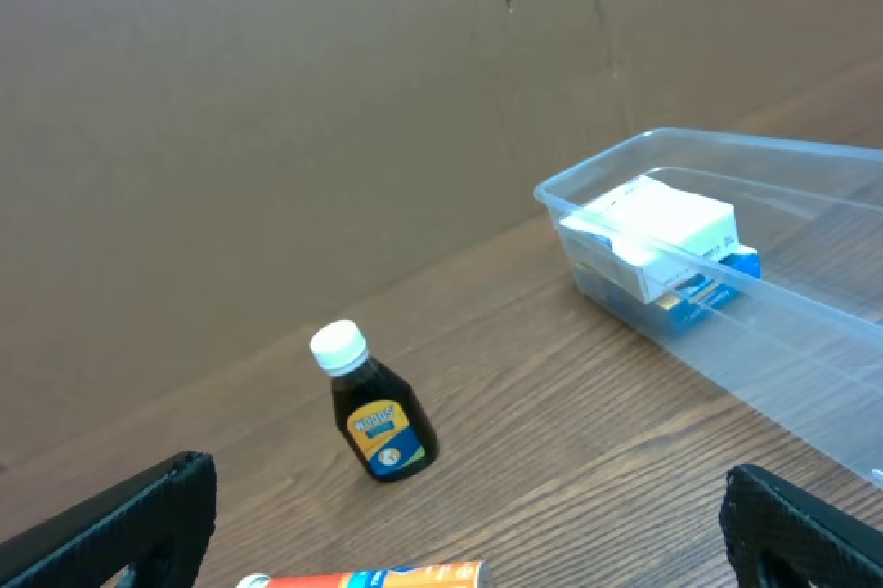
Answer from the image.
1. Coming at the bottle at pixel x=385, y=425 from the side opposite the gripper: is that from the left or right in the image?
left
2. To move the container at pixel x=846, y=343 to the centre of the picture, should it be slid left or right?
left
